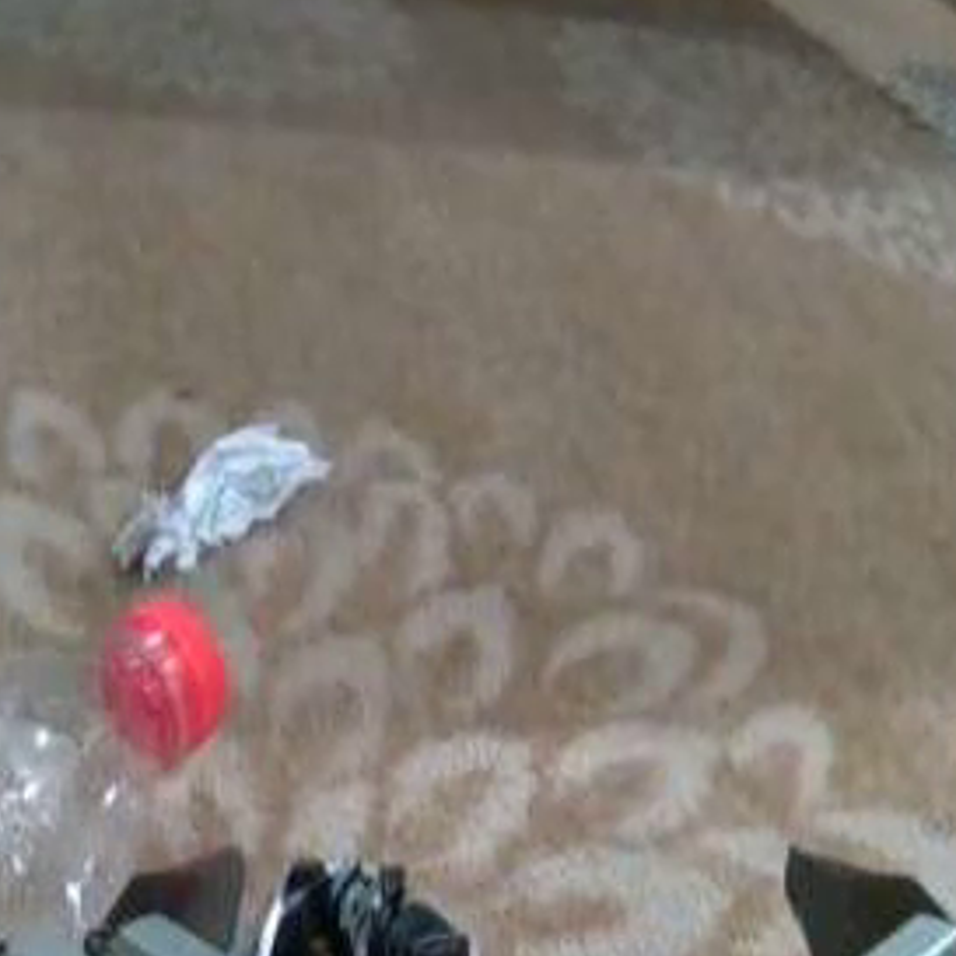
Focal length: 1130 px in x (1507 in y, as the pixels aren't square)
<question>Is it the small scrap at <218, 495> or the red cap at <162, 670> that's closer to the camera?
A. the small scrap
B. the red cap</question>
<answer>B</answer>
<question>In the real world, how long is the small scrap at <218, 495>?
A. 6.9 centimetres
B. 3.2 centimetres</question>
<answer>A</answer>
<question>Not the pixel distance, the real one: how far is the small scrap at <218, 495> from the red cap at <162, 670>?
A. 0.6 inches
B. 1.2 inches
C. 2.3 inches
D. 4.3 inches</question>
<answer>D</answer>
